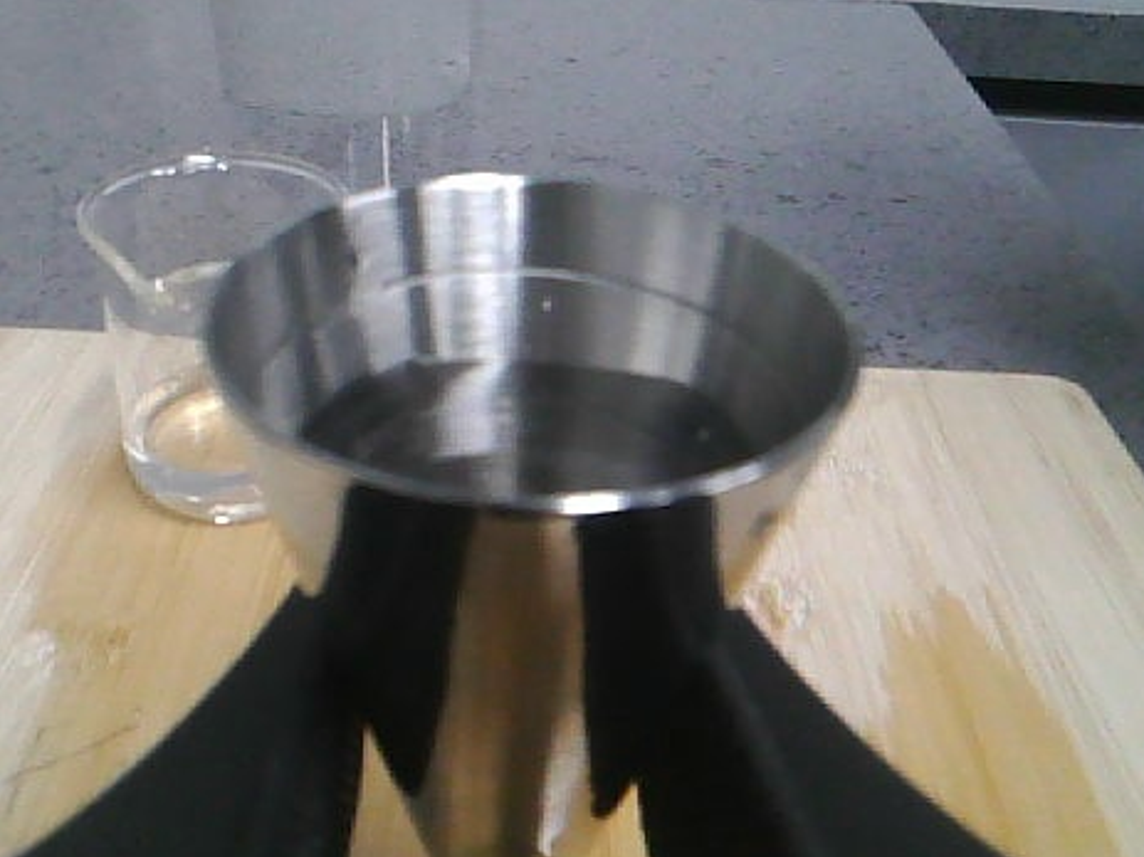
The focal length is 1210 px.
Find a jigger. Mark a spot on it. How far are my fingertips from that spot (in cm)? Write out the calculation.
Where the fingertips would meet: at (508, 649), depth ~ 11.6 cm
Jigger: at (537, 403), depth ~ 11.4 cm
Ahead = object depth - fingertip depth = 11.4 - 11.6 = -0.2 cm
Right of the fingertips ~ 0.3 cm
Down from the fingertips ~ -2.4 cm
Straight-line distance = sqrt(ahead**2 + right**2 + down**2) = sqrt((-0.2)**2 + 0.3**2 + (-2.4)**2) = 2.4 cm
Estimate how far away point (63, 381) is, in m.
0.282
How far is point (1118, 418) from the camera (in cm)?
31.6
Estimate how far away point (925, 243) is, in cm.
40.2
